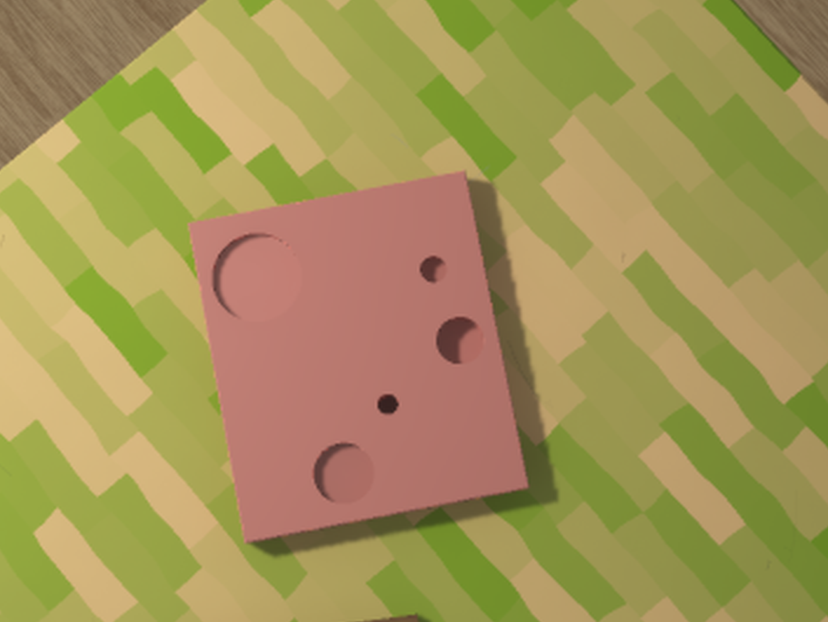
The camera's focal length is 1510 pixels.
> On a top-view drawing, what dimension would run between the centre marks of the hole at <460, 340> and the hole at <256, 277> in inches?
Around 4 inches
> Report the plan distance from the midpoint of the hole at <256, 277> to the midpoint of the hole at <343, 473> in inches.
Around 4 inches
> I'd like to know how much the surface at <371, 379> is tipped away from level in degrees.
Around 0°
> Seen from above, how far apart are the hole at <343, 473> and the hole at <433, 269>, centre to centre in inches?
Around 4 inches
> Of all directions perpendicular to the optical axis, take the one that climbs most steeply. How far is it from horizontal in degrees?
Around 9°
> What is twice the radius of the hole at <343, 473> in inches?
Around 1 inch
